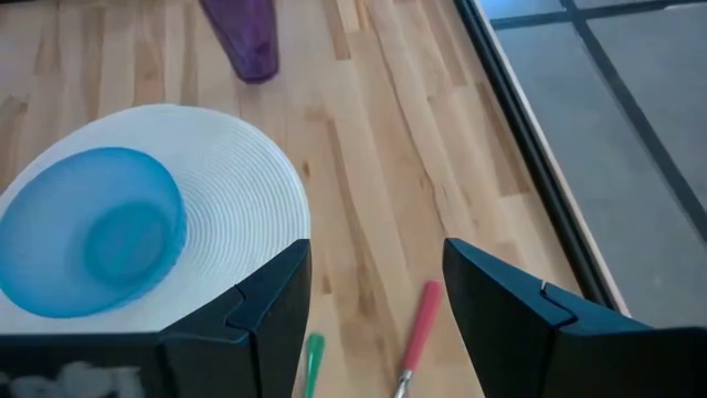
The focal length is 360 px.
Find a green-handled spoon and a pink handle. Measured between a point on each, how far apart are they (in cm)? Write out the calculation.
Green-handled spoon: at (315, 342), depth: about 37.2 cm
Pink handle: at (433, 287), depth: about 39.4 cm
Difference in the image plane: about 13.7 cm
Depth difference = 39.4 - 37.2 = 2.2 cm
Straight-line distance = sqrt(difference in the image plane^2 + depth difference^2) = sqrt(13.7^2 + 2.2^2) = 13.9 cm
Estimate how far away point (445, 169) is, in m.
0.455
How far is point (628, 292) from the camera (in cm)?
126.1
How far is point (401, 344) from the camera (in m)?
0.375
